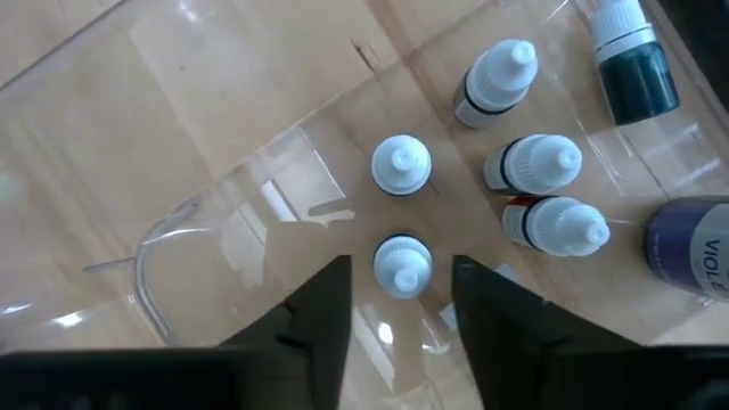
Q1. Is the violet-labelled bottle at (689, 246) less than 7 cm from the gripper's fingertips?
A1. No.

